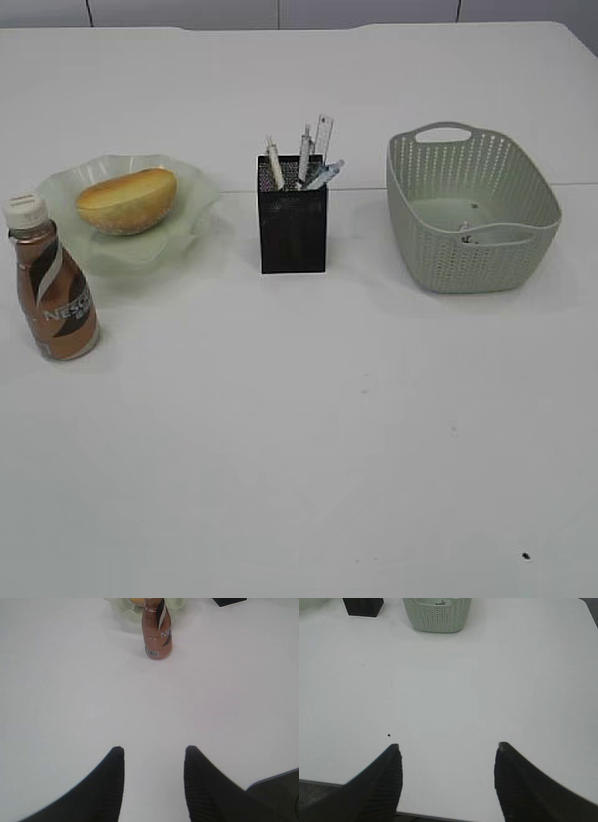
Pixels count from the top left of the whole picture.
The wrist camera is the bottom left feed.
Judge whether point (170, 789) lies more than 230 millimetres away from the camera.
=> Yes
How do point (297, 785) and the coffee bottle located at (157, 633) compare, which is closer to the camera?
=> Point (297, 785)
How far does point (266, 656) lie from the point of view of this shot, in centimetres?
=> 45.6 centimetres
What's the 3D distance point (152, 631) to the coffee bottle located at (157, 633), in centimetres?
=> 1.0 centimetres
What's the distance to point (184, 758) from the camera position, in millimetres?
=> 354 millimetres
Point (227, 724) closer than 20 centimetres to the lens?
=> No
